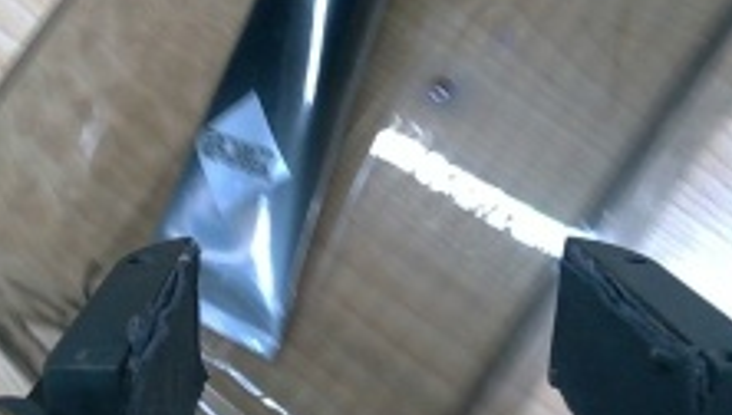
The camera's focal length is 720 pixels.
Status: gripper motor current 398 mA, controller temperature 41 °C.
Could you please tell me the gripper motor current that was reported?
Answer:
The reported gripper motor current is 398 mA.
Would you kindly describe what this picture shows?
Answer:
Two dark gripper fingers are over a wooden-looking surface with a shiny, dark bluish item bearing a pale label, next to clear, reflective plastic-like material.
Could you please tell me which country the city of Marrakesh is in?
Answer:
Marrakesh is in Morocco.
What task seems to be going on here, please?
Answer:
Possibly reaching to pick up an item
How far does the camera sit from point x=651, y=1? [centimetres] Digits only.
Answer:
22.4
What's the distance from my viewpoint to the spot located at x=285, y=136? [centimetres] Digits only.
Answer:
21.9
Need to know the nearer one: point x=192, y=113 or point x=57, y=377.
Answer:
point x=57, y=377
Would you say point x=492, y=205 sits under 13cm away from the camera?
Answer:
No.
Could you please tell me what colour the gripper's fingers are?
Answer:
Black or dark grey
